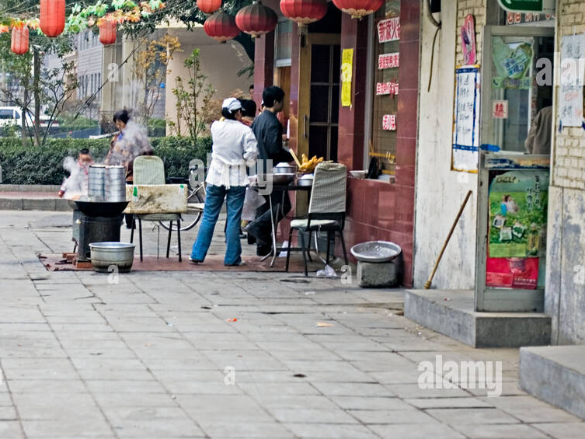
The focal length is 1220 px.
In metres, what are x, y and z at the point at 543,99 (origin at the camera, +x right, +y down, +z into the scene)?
(1.94, -0.93, 9.56)

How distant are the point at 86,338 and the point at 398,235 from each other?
4.32 m

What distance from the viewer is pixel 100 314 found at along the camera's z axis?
9.95m

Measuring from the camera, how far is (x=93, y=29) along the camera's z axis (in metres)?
19.1

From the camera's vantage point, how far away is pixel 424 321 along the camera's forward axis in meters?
9.95

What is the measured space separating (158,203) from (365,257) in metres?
2.46

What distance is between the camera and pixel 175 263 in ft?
44.1

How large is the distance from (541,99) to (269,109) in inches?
204

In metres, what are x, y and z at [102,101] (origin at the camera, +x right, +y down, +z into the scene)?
(-7.84, -4.88, 50.13)

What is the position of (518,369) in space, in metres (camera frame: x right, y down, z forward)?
(1.48, 0.98, 8.09)

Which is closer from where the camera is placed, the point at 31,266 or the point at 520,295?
the point at 520,295

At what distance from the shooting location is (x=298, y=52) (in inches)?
615

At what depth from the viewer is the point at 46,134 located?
25.9m

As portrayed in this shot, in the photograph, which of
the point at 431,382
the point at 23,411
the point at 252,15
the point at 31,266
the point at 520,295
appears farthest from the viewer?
the point at 252,15

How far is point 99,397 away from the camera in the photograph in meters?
7.03

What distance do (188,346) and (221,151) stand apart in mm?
4771

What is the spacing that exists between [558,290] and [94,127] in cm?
3980

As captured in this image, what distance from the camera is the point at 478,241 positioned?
912 centimetres

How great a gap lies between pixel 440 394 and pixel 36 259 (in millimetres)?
7154

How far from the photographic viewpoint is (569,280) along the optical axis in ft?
29.2

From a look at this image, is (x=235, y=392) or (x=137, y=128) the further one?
(x=137, y=128)

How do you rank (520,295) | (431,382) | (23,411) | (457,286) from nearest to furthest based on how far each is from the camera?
(23,411) < (431,382) < (520,295) < (457,286)
